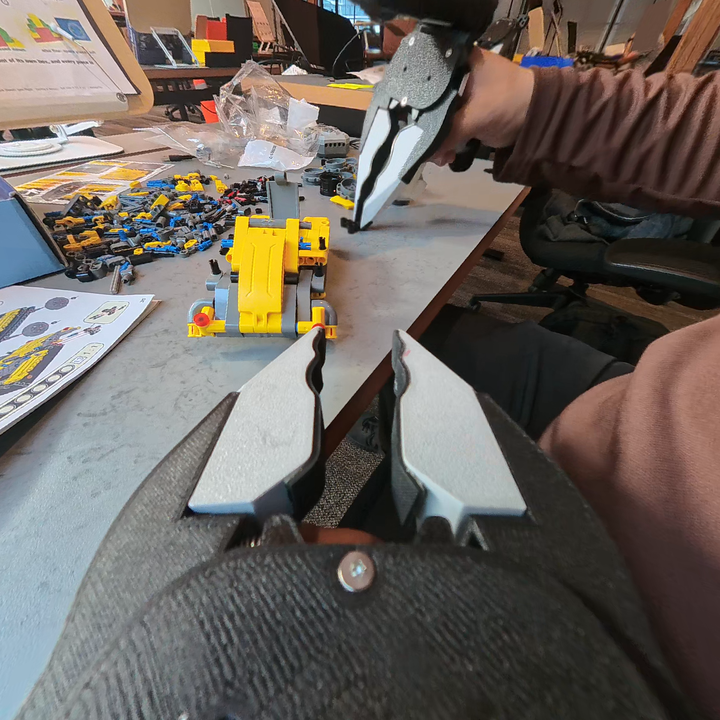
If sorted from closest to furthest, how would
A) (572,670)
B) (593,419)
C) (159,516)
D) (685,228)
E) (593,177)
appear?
(572,670)
(159,516)
(593,419)
(593,177)
(685,228)

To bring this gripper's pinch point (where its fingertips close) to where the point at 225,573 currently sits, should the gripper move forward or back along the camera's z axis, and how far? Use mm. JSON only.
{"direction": "back", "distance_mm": 103}

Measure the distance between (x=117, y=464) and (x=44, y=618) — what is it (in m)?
0.054

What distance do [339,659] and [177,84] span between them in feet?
8.015

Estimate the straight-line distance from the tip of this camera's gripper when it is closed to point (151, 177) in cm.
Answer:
47.0

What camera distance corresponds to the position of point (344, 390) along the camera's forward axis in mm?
173

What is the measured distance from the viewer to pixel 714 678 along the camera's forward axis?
10.4 cm

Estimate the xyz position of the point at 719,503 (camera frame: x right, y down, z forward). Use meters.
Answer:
(0.139, 0.056, 0.117)

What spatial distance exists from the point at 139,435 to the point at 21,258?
0.198 metres

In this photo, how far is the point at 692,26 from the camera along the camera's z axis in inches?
87.98

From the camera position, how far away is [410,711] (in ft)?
0.122

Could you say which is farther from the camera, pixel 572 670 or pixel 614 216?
pixel 614 216

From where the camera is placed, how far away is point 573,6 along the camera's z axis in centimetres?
449.9

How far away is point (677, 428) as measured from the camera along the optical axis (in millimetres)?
144

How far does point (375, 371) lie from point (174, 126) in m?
0.518

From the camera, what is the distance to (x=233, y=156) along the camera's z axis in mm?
493

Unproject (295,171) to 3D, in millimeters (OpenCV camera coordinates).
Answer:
(-102, -298, 477)

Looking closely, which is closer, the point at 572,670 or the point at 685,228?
the point at 572,670

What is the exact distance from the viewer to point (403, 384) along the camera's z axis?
10.1 cm

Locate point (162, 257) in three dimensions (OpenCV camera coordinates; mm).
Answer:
(-177, -92, 271)

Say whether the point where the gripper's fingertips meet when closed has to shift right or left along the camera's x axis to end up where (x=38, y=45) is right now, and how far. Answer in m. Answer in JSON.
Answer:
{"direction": "left", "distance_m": 0.422}

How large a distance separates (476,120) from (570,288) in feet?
3.057

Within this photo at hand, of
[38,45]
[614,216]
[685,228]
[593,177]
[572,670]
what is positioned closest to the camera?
[572,670]

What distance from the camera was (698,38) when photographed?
7.320 ft

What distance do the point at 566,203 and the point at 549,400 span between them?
887 mm

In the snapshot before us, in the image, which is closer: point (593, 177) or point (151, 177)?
point (593, 177)

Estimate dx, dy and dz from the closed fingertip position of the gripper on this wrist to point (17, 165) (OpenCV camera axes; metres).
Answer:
(-0.484, -0.260, 0.275)
